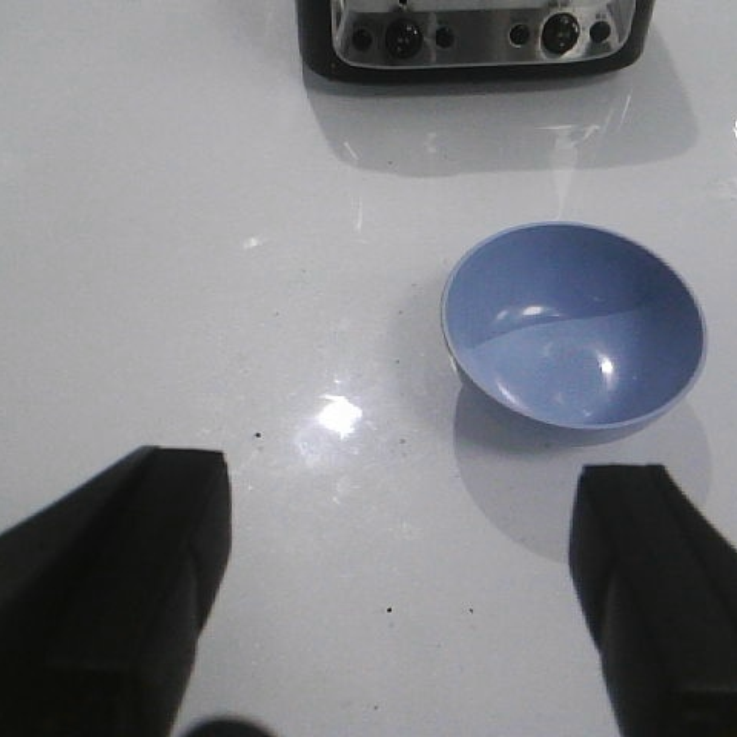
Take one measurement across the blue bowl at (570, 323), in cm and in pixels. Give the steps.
Physical span ≈ 13.3 cm
Edges: (445, 288), (701, 364)
Span in pixels = √((701 − 445)² + (364 − 288)²) = 267 px
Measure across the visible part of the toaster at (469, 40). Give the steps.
Physical span ≈ 25.8 cm
Edges: (300, 40), (644, 40)
Span in pixels = 644 − 300 = 344 px
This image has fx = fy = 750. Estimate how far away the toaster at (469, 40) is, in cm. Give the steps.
Depth = focal length × physical span ÷ span in pixels = 750 × 25.8 ÷ 344 = 56.2 cm
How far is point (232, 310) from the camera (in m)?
0.459
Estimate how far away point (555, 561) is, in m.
0.367
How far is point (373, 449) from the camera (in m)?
0.403
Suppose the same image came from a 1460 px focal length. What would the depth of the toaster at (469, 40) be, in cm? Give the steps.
Depth = focal length × physical span ÷ span in pixels = 1460 × 25.8 ÷ 344 = 109.5 cm
